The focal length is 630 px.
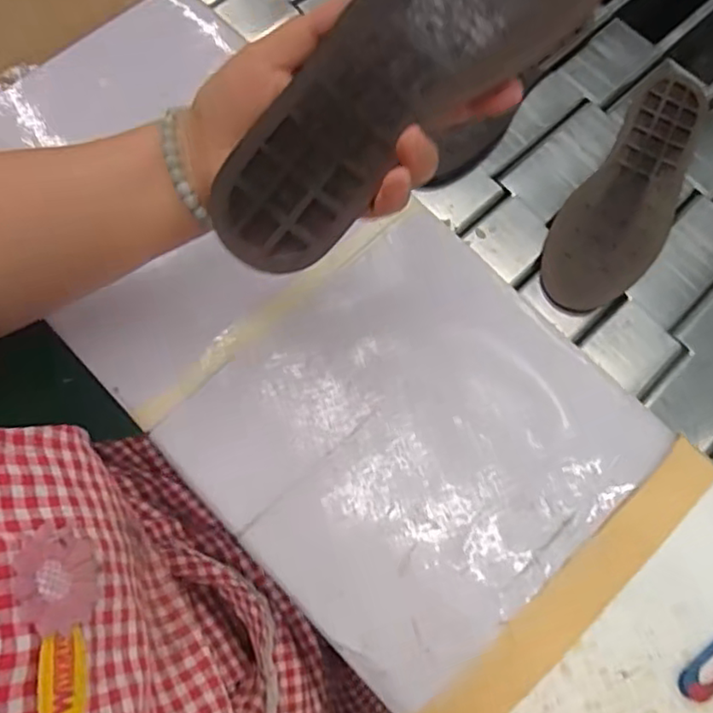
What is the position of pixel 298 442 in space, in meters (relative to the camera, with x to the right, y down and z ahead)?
(-0.036, 0.054, 0.415)

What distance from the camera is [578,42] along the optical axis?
55.3 centimetres

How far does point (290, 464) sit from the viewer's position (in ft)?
1.36

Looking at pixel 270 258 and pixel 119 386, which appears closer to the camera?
pixel 270 258

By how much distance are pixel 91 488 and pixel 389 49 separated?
0.799ft

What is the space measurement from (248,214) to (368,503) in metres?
0.20

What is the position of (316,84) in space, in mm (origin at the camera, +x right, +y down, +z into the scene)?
(-19, -131, 296)

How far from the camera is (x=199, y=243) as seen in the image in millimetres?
436

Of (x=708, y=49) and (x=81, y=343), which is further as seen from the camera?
(x=708, y=49)

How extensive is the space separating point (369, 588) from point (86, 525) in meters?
0.18

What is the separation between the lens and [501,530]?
15.46 inches

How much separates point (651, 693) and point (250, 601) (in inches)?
9.66

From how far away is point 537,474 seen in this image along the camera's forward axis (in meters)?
0.40

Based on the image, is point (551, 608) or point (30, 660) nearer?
point (30, 660)

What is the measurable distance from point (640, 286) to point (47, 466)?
1.410 ft

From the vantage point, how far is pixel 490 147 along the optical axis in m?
0.53

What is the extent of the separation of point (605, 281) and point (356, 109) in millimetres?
286

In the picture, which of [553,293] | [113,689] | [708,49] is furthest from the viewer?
[708,49]

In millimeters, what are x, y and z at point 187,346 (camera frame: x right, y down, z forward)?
(-113, -8, 439)

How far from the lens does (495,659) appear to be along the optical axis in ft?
1.21

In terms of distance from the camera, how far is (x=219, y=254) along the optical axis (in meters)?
0.44

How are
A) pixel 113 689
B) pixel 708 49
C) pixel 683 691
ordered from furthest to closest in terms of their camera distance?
pixel 708 49, pixel 683 691, pixel 113 689

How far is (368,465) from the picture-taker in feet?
1.35
